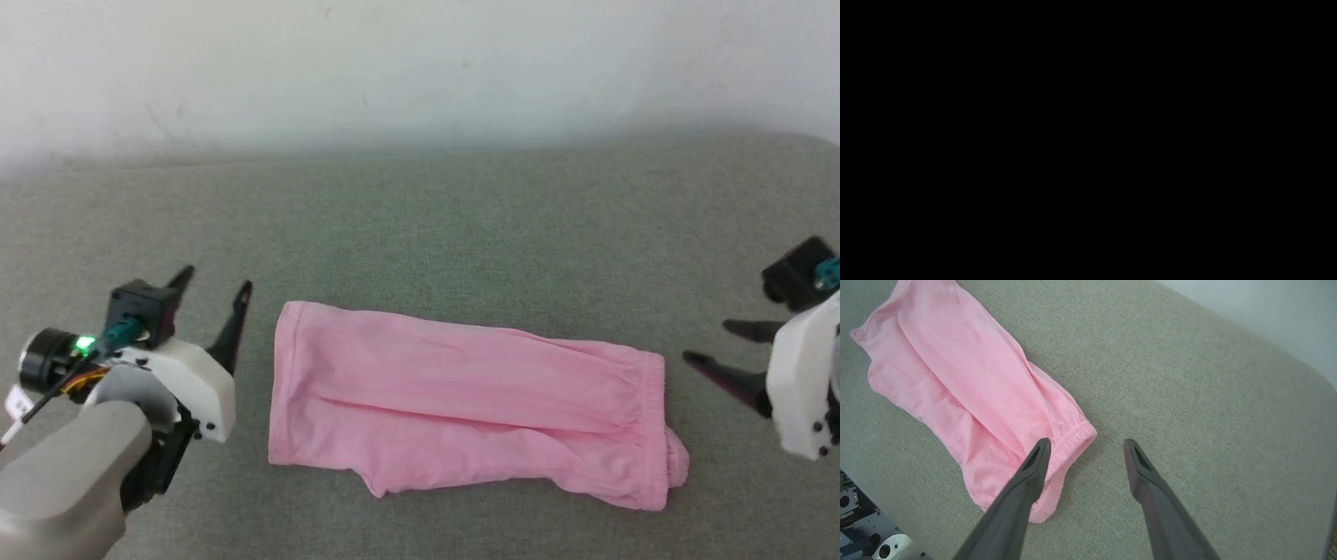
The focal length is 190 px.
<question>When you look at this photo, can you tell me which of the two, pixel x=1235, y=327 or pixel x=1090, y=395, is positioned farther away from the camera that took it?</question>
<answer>pixel x=1235, y=327</answer>
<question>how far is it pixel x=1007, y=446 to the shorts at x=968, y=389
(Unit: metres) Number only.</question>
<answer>0.080</answer>
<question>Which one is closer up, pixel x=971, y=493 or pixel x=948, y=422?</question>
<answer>pixel x=971, y=493</answer>
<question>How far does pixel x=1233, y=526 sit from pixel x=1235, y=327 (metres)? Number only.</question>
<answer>0.285</answer>
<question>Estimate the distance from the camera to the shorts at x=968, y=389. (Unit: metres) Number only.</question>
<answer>0.211</answer>
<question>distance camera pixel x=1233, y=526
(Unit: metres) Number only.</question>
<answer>0.198</answer>
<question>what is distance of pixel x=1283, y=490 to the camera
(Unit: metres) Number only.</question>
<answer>0.212</answer>
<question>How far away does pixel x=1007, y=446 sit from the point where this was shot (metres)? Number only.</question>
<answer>0.198</answer>
